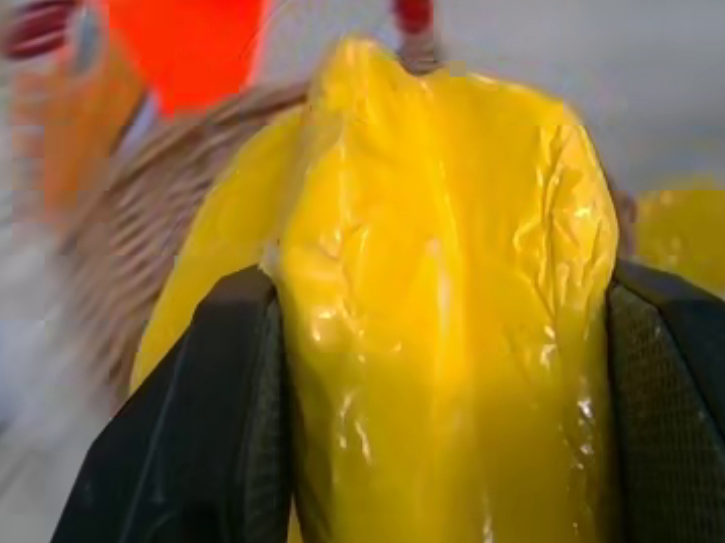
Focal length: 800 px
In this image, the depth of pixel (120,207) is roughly 28.5 cm.
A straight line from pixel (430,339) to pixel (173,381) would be 2.5 cm long.
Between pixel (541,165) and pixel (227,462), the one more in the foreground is pixel (227,462).
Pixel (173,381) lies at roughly 7.0 cm from the camera.
